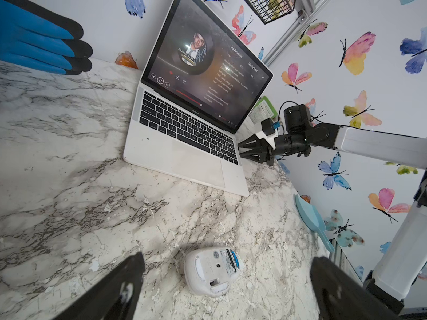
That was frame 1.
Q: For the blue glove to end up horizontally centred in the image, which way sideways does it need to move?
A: right
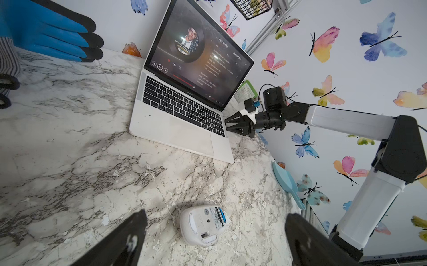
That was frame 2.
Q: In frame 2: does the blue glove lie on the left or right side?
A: left
